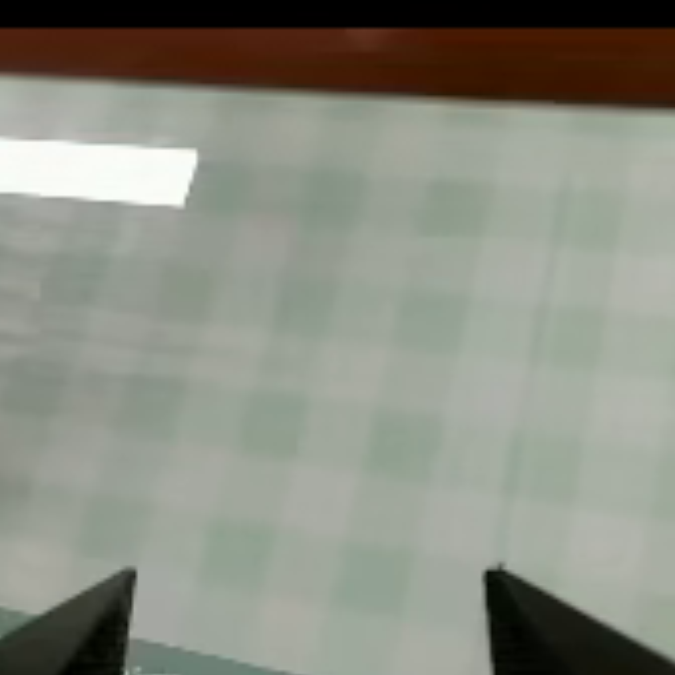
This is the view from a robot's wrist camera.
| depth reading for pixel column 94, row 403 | 553 millimeters |
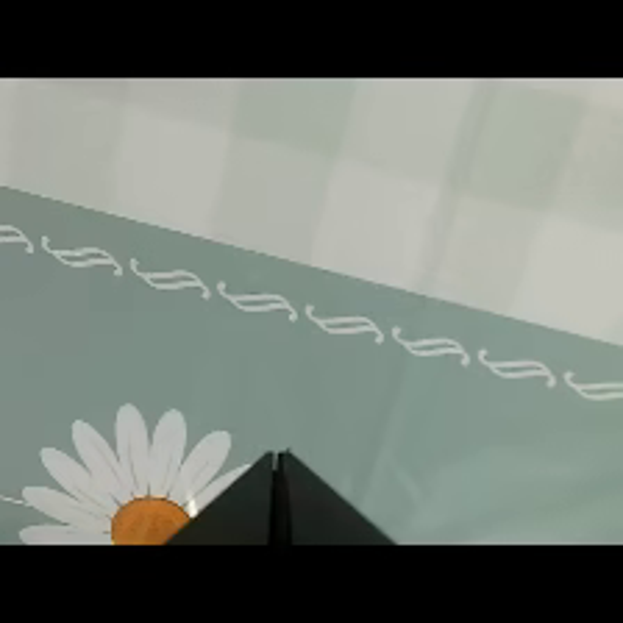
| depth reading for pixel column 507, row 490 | 281 millimeters |
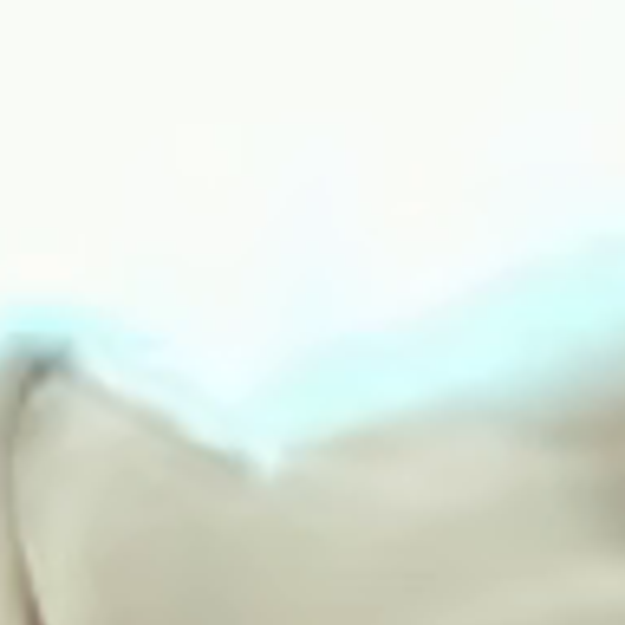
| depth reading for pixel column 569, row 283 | 355 millimeters |
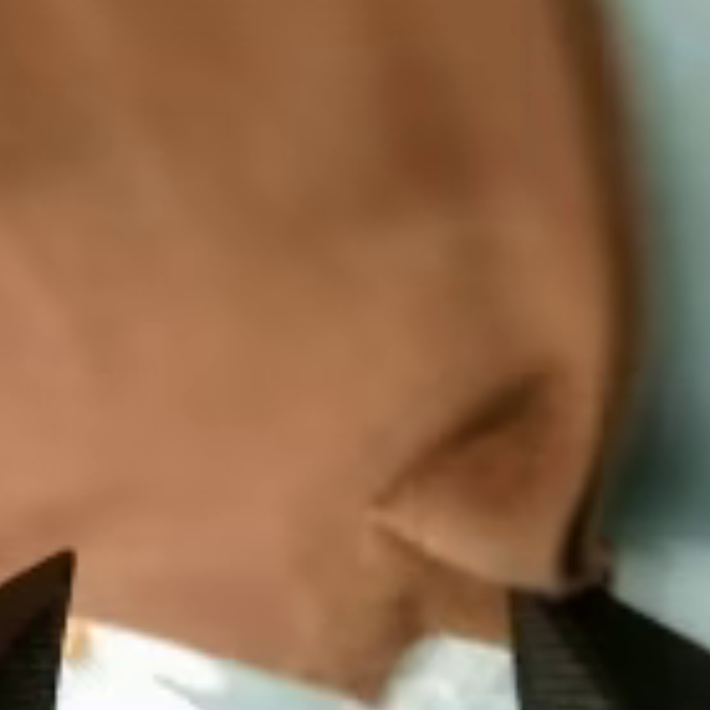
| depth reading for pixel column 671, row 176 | 134 millimeters |
